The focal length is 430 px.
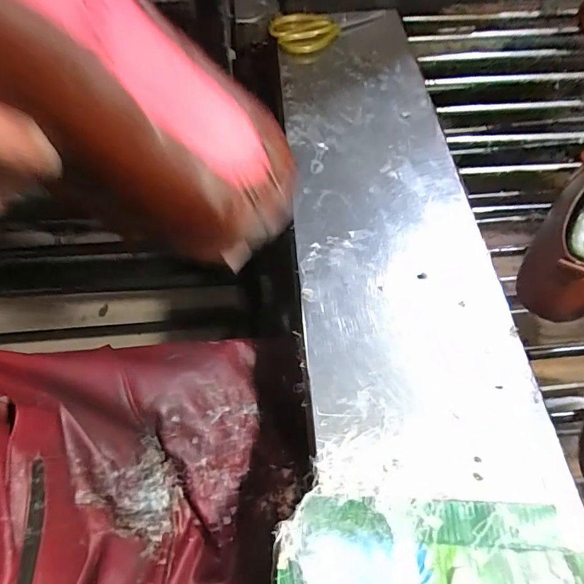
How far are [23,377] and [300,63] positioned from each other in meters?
0.553

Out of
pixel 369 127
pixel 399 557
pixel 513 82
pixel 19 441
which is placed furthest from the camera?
pixel 513 82

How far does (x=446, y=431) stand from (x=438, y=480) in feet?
0.147

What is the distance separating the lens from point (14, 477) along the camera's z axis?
0.348m

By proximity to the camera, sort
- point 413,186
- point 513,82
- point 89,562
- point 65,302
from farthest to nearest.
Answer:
point 65,302 > point 513,82 > point 413,186 > point 89,562

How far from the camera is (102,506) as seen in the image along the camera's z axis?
44.0 cm

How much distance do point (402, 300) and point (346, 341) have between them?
0.077 m

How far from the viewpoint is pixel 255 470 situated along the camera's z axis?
0.485 m

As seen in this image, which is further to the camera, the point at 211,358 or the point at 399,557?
the point at 211,358

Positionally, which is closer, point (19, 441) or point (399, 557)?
point (399, 557)

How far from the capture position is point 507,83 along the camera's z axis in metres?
0.672

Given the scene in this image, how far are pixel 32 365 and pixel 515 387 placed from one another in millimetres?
478

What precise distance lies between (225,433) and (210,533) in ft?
0.318

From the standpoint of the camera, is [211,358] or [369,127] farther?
[369,127]

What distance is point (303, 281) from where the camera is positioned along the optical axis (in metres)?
0.460

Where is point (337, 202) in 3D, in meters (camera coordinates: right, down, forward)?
(0.055, -0.107, 0.510)

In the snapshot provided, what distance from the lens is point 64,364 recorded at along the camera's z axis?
0.452 metres

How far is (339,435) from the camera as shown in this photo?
376 mm

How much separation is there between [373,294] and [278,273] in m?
0.512

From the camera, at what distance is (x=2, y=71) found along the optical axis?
0.657 ft

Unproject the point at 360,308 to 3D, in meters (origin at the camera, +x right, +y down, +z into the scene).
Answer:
(0.070, 0.017, 0.440)

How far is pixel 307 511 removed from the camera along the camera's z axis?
0.335m

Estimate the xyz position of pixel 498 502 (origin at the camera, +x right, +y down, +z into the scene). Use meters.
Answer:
(0.163, 0.166, 0.336)
